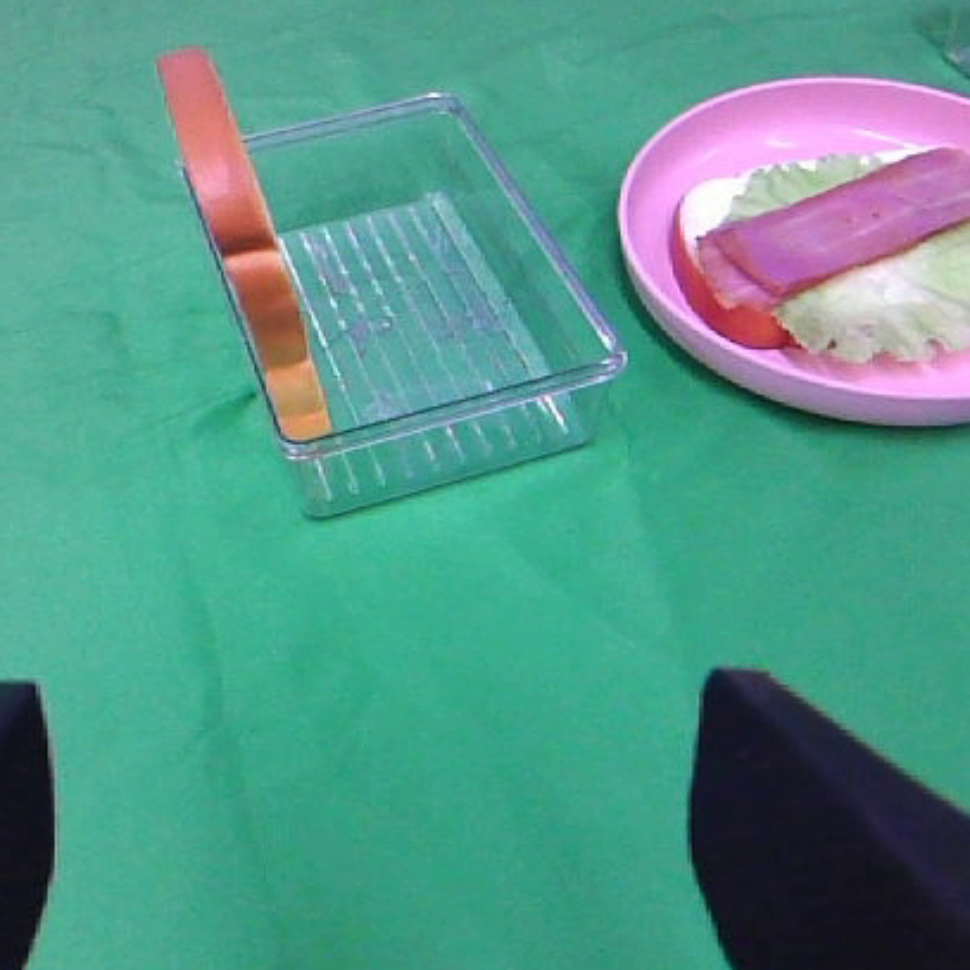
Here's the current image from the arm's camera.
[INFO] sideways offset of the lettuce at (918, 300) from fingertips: 8.9 in to the right.
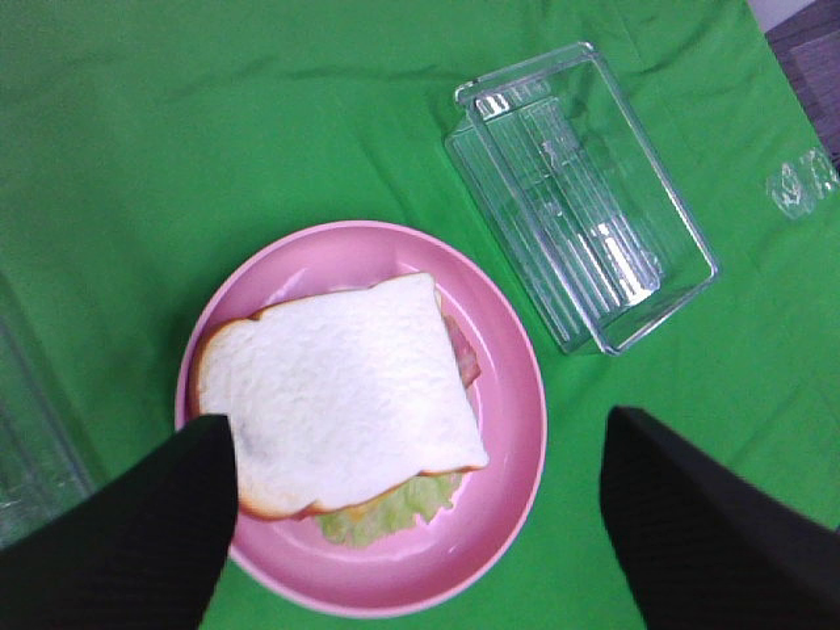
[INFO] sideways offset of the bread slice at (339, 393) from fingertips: 1.4 in to the left.
